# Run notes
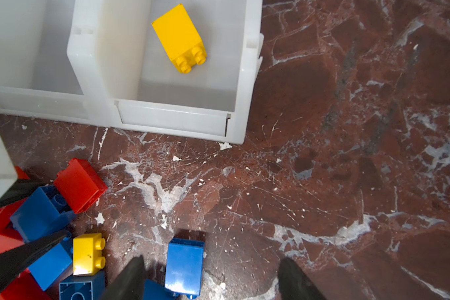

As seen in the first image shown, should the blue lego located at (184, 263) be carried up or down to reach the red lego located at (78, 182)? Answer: Up
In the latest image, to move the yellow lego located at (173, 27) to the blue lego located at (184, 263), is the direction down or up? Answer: Down
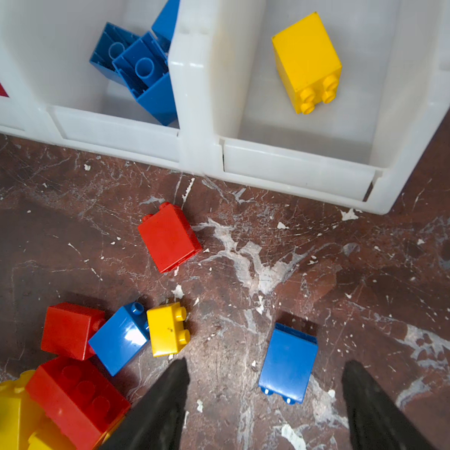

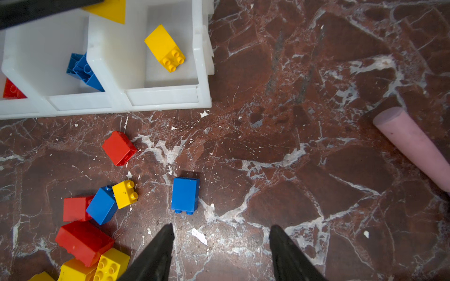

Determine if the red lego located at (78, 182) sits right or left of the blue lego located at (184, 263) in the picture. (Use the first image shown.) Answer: Left
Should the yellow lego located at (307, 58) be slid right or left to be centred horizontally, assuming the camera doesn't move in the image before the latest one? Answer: Left
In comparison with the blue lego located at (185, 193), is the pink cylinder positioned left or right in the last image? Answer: Right
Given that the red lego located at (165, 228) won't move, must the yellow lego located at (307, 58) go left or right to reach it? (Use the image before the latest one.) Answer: Left
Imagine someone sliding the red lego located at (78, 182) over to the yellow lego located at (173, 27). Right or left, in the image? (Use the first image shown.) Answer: Right
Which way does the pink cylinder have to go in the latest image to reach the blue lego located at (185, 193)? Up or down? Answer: Down
